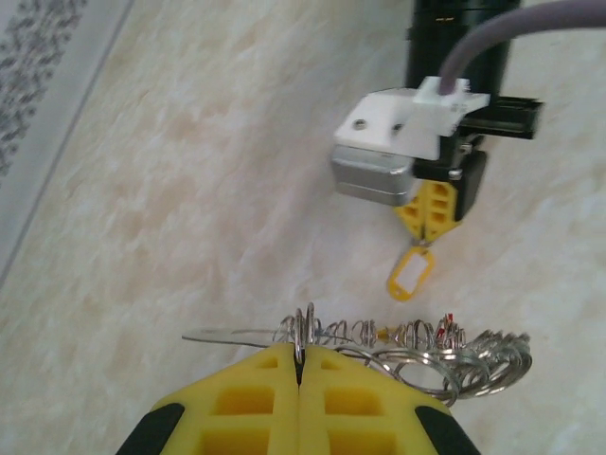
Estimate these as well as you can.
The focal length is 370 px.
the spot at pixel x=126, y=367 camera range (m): 0.399
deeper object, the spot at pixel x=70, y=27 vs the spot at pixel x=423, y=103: spot at pixel x=70, y=27
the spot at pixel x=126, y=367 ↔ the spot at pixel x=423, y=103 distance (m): 0.397
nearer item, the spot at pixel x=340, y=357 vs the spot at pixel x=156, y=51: spot at pixel x=340, y=357
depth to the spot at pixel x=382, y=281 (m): 0.305
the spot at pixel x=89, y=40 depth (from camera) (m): 0.559
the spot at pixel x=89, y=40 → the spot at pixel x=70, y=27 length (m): 0.028
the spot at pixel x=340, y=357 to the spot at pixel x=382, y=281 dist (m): 0.230
